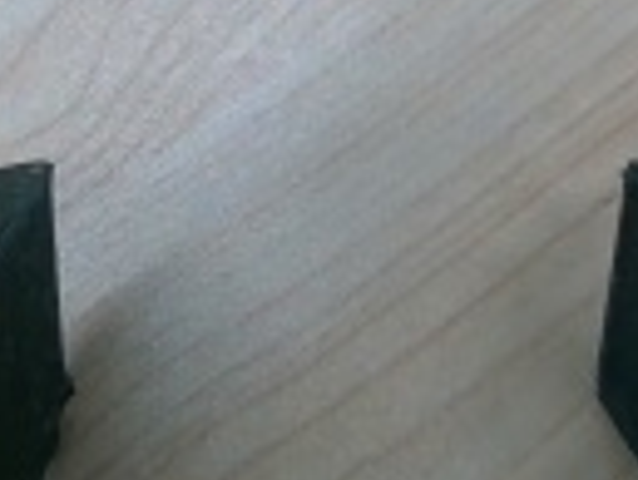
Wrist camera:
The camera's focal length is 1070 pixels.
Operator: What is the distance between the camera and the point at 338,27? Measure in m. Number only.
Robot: 0.120
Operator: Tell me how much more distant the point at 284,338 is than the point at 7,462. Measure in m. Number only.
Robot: 0.028
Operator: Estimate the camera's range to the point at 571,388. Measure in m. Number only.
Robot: 0.106
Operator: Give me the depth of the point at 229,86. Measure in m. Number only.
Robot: 0.117
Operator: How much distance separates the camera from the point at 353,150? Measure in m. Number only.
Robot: 0.115
